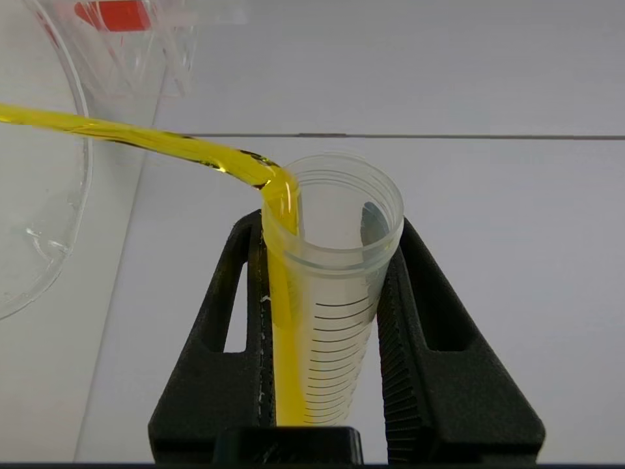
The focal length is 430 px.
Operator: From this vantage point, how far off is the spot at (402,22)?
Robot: 46.3 centimetres.
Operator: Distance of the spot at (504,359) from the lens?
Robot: 32.6 centimetres.
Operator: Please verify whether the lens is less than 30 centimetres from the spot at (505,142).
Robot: No.
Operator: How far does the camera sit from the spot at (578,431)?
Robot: 30.5 centimetres.
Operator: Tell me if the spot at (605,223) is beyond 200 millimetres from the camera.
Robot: Yes.
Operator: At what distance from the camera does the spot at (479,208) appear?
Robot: 37.6 centimetres.
